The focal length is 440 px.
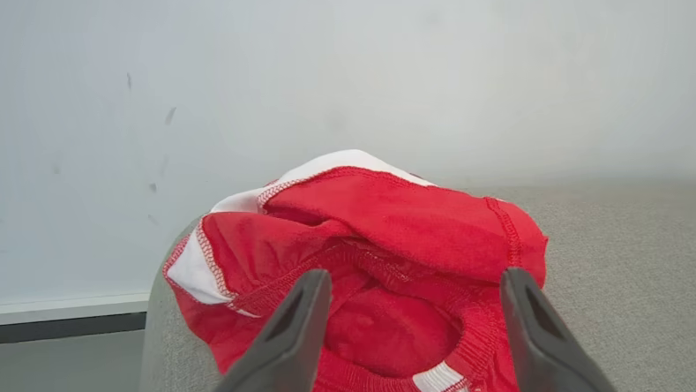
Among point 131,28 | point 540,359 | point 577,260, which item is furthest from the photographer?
point 131,28

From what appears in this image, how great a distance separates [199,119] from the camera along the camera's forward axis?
1.673 ft

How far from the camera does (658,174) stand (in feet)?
1.992

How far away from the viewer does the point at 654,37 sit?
0.485 m

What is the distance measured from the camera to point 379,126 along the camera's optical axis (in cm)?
52.9

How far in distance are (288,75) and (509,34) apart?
243 mm

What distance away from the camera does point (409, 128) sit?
1.757 feet

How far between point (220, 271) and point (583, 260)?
27.8 centimetres

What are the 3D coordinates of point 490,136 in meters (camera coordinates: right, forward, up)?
(0.185, 0.550, 0.079)

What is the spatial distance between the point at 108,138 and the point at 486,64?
416 millimetres

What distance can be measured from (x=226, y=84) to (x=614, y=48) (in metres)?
0.442

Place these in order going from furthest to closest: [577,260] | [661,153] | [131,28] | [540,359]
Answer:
1. [661,153]
2. [131,28]
3. [577,260]
4. [540,359]

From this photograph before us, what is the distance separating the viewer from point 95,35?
0.456 m

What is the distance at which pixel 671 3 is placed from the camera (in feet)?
1.519

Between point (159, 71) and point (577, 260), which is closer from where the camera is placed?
point (577, 260)

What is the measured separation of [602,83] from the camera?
1.692 ft

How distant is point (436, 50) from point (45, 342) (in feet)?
2.090

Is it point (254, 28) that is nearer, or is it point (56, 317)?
point (254, 28)

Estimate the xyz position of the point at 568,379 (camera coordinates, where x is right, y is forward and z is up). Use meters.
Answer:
(0.038, 0.065, -0.032)

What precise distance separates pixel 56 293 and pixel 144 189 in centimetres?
21.6

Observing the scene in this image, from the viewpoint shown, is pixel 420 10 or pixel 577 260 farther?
pixel 420 10

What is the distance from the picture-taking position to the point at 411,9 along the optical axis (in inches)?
18.09

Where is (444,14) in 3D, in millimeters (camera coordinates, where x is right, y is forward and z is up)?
(101, 464, 186)
